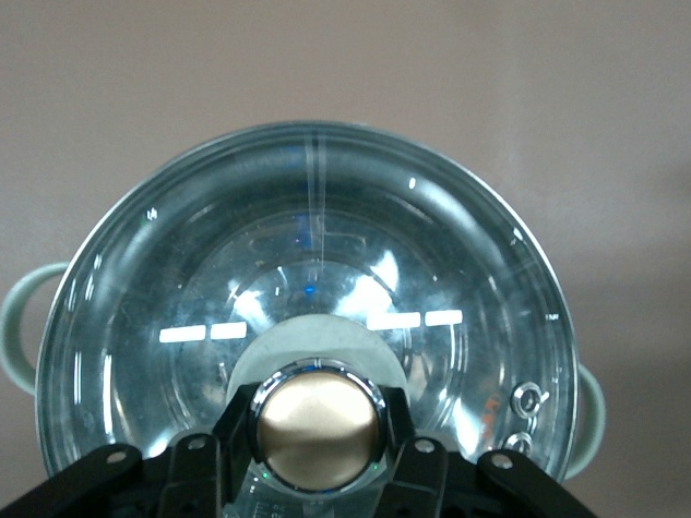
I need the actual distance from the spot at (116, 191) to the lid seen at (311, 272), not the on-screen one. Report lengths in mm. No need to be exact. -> 204mm
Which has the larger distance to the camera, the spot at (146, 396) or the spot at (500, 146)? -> The spot at (500, 146)
